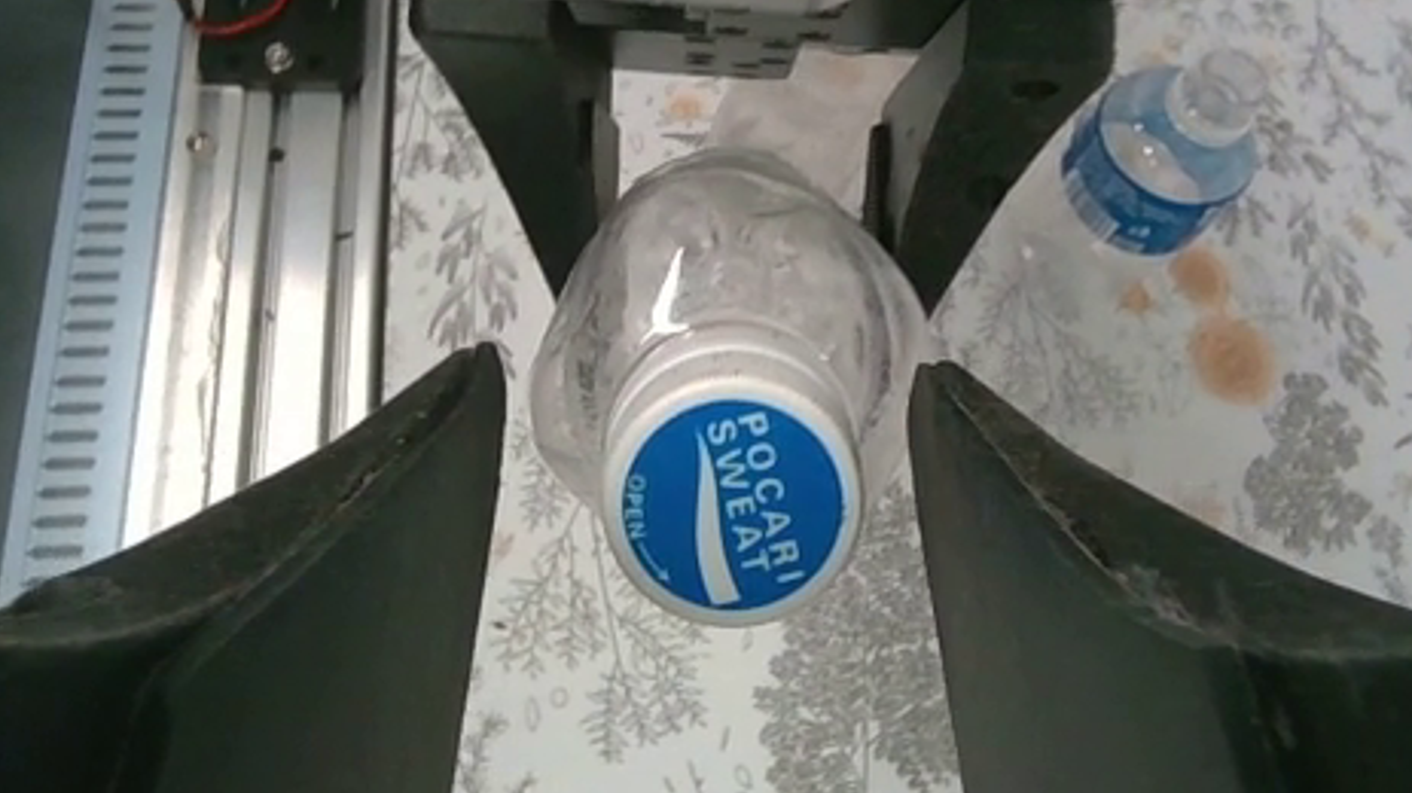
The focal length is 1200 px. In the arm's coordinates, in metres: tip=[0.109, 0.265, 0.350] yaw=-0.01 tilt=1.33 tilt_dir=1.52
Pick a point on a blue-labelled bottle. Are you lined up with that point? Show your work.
Blue-labelled bottle: at (730, 355)
Where the gripper would land, going straight down: (705, 384)
Gap right in the image ≈ 0.001 m
Gap up in the image ≈ -0.001 m
Image right, in the arm's axes = (cos(yaw), sin(yaw)) = (cos(-0.01), sin(-0.01)) = (1.000, -0.010)
Image up, in the arm's axes = (-sin(yaw), cos(yaw)) = (0.010, 1.000)
Move = gap right × image right + gap up × image up = 0.001 × (1.000, -0.010) + (-0.001) × (0.010, 1.000) = (0.001, -0.001) m
New position = tip + move = (0.109, 0.265) + (0.001, -0.001) = (0.110, 0.264) m
Length of the move = √(0.001² + (-0.001)²) = 0.001 m
Lined up (within 0.02 m)? 0.001 < 0.02, so yes
